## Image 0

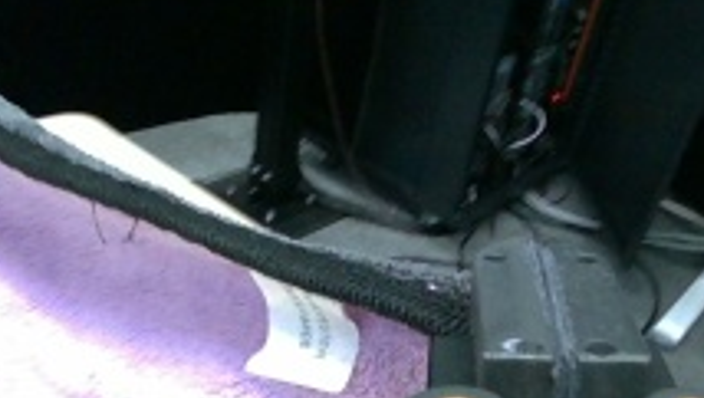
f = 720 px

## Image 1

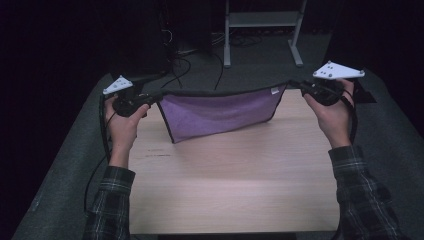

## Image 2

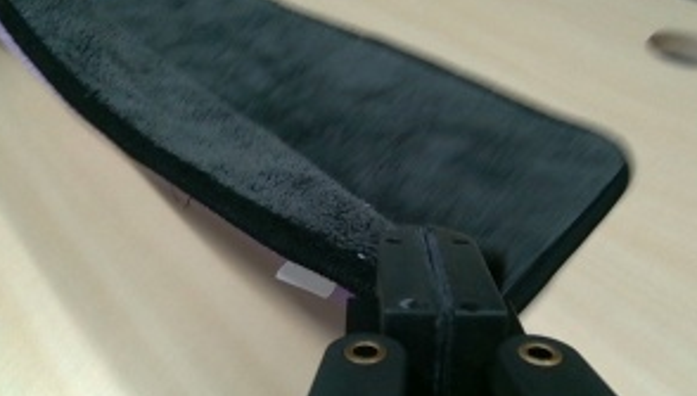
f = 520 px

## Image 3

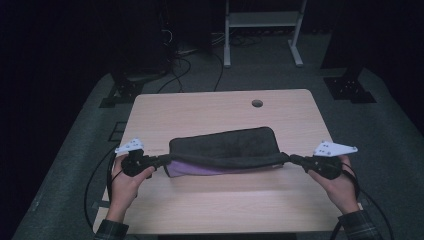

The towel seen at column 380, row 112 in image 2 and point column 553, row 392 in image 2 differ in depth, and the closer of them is point column 553, row 392 in image 2.
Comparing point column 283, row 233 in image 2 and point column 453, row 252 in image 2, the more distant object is point column 283, row 233 in image 2.
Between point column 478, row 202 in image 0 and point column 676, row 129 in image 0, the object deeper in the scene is point column 478, row 202 in image 0.
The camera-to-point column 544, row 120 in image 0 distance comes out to 2.00 m.
